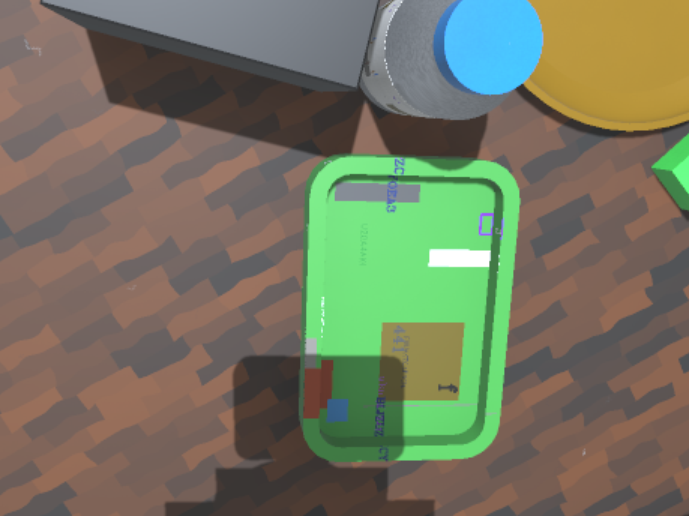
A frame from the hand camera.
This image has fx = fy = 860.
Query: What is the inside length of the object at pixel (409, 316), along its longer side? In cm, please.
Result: 12.1cm.
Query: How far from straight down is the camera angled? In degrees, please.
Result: 13 deg.
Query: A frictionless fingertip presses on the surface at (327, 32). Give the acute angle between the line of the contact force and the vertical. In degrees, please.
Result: 0 deg.
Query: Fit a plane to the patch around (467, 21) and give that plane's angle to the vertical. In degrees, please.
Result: 90 deg.
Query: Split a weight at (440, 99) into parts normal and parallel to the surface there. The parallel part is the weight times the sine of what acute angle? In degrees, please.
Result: 66 deg.
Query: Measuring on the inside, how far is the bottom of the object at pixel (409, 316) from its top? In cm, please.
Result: 1.2cm.
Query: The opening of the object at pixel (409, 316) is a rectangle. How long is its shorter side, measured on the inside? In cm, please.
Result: 7.6cm.
